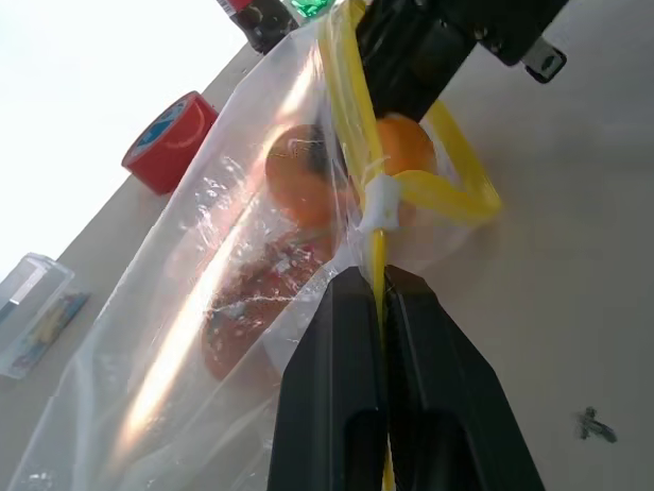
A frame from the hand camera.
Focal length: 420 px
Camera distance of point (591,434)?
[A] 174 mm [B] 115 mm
[B] 115 mm
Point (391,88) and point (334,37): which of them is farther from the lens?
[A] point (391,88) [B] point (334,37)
[A] point (391,88)
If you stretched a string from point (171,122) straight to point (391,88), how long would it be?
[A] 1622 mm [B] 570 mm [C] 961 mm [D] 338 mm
[D] 338 mm
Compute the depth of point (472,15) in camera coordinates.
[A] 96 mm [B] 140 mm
[B] 140 mm
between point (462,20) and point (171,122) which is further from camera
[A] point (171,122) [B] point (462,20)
[A] point (171,122)
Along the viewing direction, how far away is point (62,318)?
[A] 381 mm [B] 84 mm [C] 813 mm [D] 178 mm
[A] 381 mm
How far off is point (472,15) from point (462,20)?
4 mm
